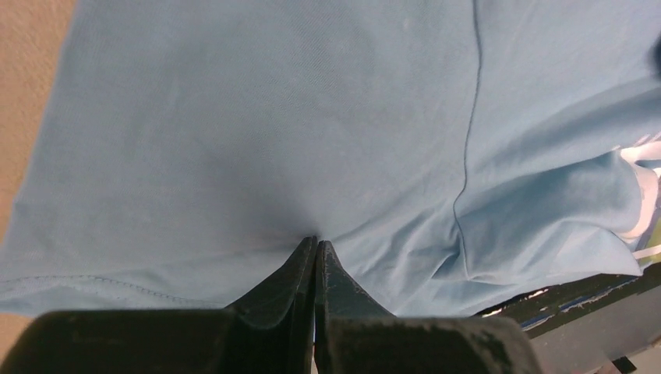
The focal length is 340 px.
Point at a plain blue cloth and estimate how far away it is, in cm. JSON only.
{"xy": [402, 128], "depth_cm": 12.7}
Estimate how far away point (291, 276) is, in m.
0.097
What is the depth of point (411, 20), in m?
0.101
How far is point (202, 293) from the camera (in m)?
0.153
